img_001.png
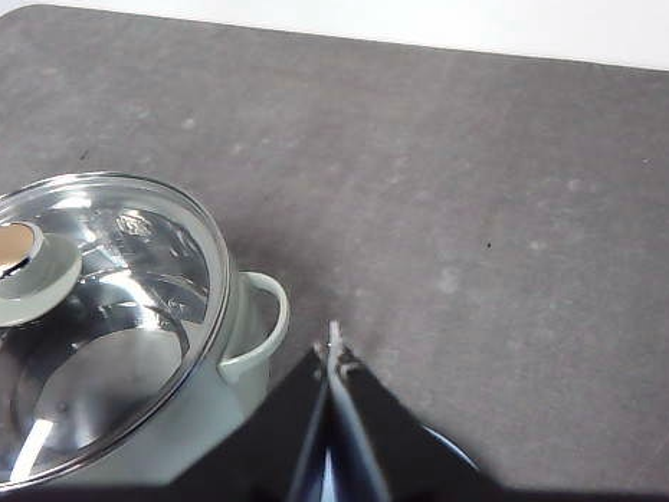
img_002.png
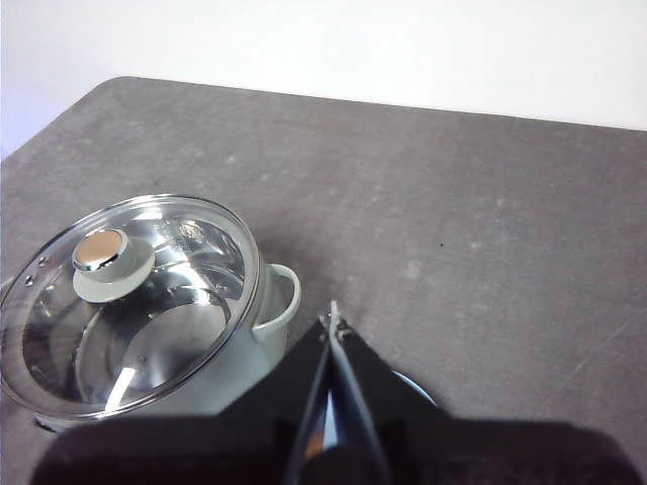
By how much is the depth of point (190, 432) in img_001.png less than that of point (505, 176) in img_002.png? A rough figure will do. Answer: 25 centimetres
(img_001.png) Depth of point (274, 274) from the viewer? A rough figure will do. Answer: around 58 centimetres
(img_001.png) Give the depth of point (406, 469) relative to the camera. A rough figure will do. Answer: around 8 centimetres
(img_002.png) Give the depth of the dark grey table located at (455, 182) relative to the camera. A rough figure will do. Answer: around 64 centimetres
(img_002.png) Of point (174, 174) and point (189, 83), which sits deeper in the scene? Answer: point (189, 83)
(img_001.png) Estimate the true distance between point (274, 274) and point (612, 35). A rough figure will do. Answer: around 45 centimetres
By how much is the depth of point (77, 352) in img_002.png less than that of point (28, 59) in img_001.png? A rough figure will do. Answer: 40 centimetres
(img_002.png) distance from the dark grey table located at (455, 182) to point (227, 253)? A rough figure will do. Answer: around 34 centimetres
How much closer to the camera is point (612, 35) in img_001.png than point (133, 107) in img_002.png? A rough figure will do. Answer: 20 centimetres
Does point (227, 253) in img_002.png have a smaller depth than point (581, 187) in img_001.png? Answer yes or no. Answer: yes
